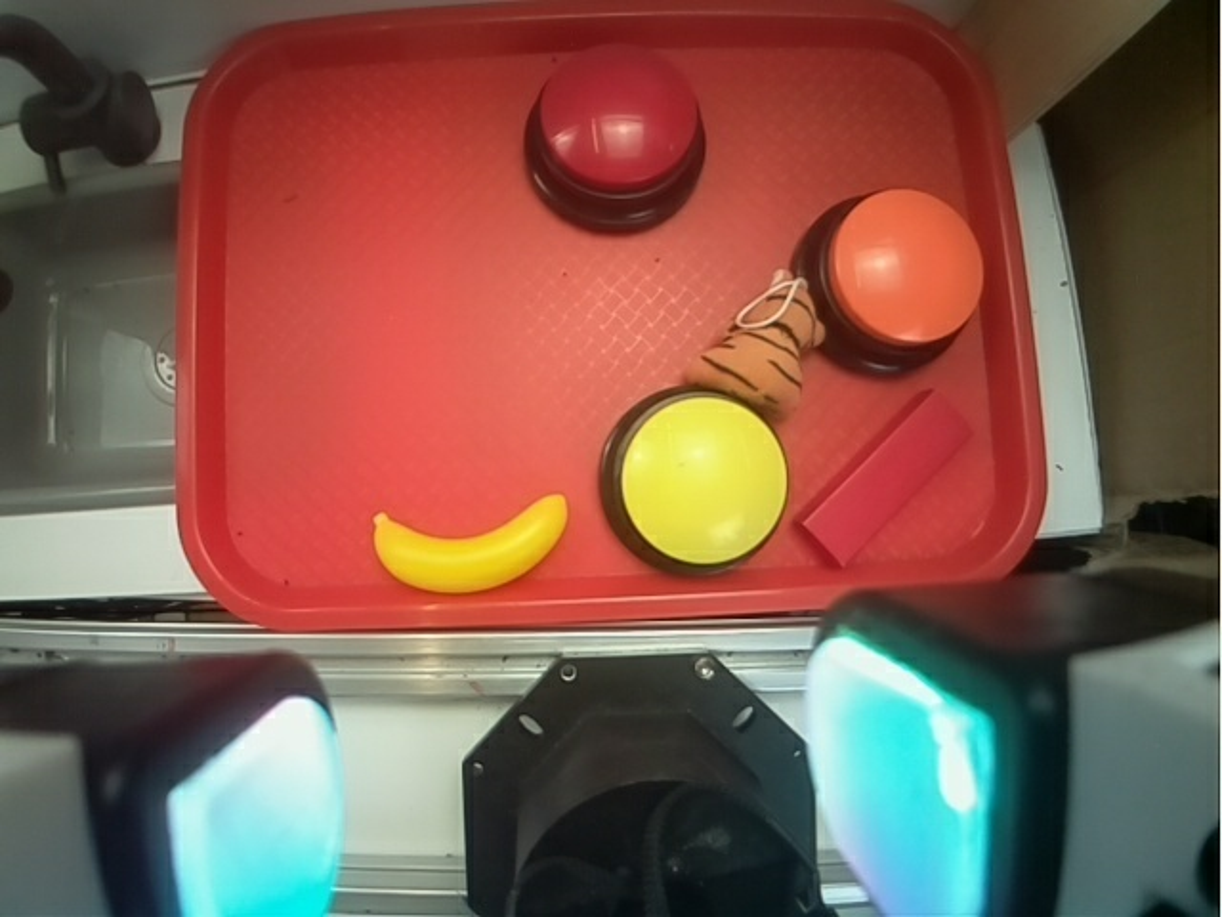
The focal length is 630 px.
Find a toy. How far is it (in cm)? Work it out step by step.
Location: (762, 358)
Edge pixels: (734, 320), (801, 382)
Size in the image = √((801 − 734)² + (382 − 320)²) = 91 px
Physical size ≈ 4.0 cm
Depth = focal length × physical size ÷ size in the image = 630 × 4.0 ÷ 91 = 27.7 cm
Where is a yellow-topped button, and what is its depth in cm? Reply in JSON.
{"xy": [699, 478], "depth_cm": 26.5}
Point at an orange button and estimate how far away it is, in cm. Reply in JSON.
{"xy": [904, 270], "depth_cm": 27.0}
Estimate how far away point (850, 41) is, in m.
0.32
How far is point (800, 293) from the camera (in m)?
0.27
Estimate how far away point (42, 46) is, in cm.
25.2
